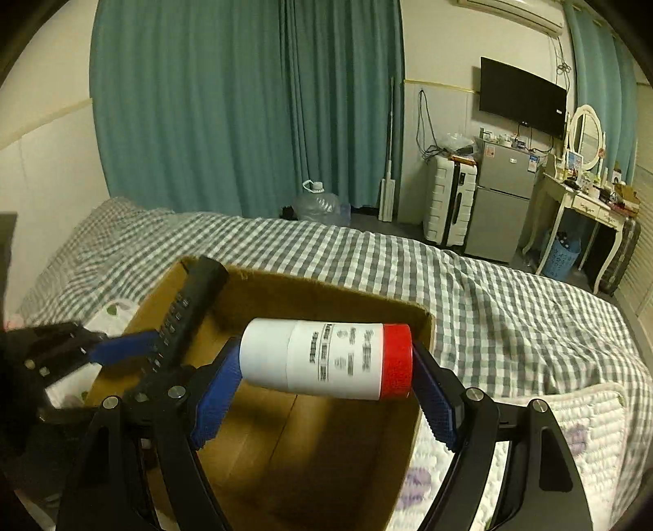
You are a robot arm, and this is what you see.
Question: What's the depth to the grey checked cover seen at (x=469, y=294) (centimetres)? Format: JSON
Answer: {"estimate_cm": 29.2}

Question: Please tell me the depth of the red cap seen at (x=397, y=361) as seen from the camera. Answer in centimetres. Format: JSON
Answer: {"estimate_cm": 9.3}

Question: Is the box seen at (x=327, y=449) set back farther from the camera than the remote seen at (x=188, y=311)? Format: JSON
Answer: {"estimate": true}

Question: Distance between the remote seen at (x=188, y=311) and the small fridge seen at (x=502, y=204) please
Answer in centimetres. Format: JSON
Answer: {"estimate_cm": 174.3}

Question: For the small fridge seen at (x=502, y=204) and the point at (x=196, y=420), which is farther from the camera? Format: JSON
Answer: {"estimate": "small fridge seen at (x=502, y=204)"}

